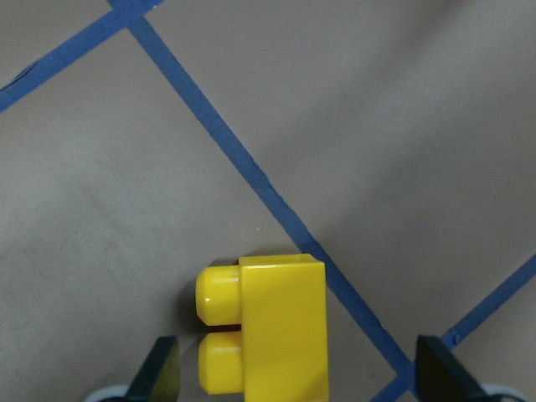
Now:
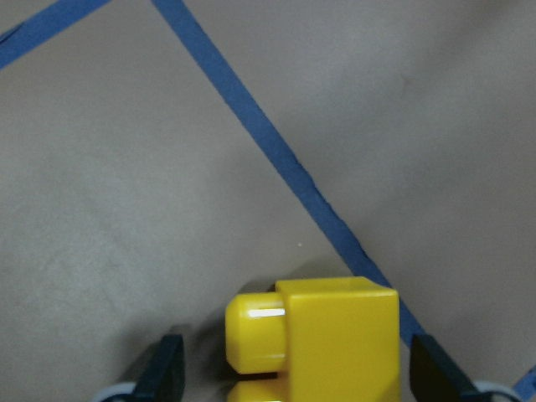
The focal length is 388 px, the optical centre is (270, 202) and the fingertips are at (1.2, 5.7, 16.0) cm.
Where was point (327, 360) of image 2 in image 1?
[271, 315]
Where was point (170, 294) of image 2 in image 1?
[156, 267]
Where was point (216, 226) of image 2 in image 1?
[191, 215]
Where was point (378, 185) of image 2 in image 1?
[321, 181]
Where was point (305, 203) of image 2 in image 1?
[262, 197]
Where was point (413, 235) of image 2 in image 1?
[349, 220]
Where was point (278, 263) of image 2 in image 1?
[241, 243]
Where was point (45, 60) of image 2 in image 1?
[56, 89]
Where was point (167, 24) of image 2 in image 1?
[149, 58]
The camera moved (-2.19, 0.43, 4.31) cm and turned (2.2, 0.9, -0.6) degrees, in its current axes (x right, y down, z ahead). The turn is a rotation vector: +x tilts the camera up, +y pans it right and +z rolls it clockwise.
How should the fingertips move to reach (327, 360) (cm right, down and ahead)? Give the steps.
Match in image 1: (271, 315)
Lens distortion: small
With the camera's turn undone = (271, 315) rotated by (-2.2, -0.9, 0.6) degrees = (264, 331)
Shift in x = 264 - 327 = -63 px
Pixels from centre = 264 - 270 = -6 px
Depth = (focal length * move right - pixels from centre * move ahead) / shift = (388 * (-2.19) - (-6) * 4.31) / (-63) = (-849.72 - (-25.86)) / (-63) = -823.86 / (-63) = 13.1 cm
Right of the camera = (x - centre x) * depth / focal length = (327 - 270) * 13.1 / 388 = 1.9 cm
Down from the camera = (y - centre y) * depth / focal length = (360 - 202) * 13.1 / 388 = 5.3 cm
Offset = (right, down, depth) - fingertips = (1.9, 5.3, 13.1) - (1.2, 5.7, 16.0) = (0.7, -0.4, -2.9) cm
Between the fingers? maybe
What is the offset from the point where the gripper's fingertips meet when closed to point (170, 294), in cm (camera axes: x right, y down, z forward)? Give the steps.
Match in image 1: (156, 267)
Lens distortion: small
With the camera's turn undone = (156, 267) rotated by (-2.2, -0.9, 0.6) degrees = (148, 282)
Shift in x = 148 - 170 = -22 px
Pixels from centre = 148 - 270 = -122 px
Depth = (focal length * move right - pixels from centre * move ahead) / shift = (388 * (-2.19) - (-122) * 4.31) / (-22) = (-849.72 - (-525.82)) / (-22) = -323.9 / (-22) = 14.7 cm
Right of the camera = (x - centre x) * depth / focal length = (170 - 270) * 14.7 / 388 = -3.8 cm
Down from the camera = (y - centre y) * depth / focal length = (294 - 202) * 14.7 / 388 = 3.5 cm
Offset = (right, down, depth) - fingertips = (-3.8, 3.5, 14.7) - (1.2, 5.7, 16.0) = (-5.0, -2.2, -1.3) cm
Between the fingers? no
